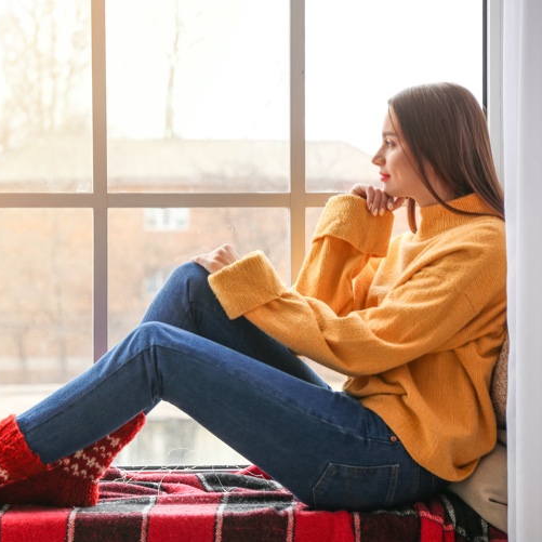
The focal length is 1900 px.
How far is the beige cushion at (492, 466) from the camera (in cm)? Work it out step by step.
Edges: (506, 335), (505, 533)
True size ≈ 34.6 cm
Apparent size = √((506 - 505)² + (533 - 335)²) = 198 px
Distance = focal length · true size / apparent size = 1900 · 34.6 / 198 = 332.0 cm
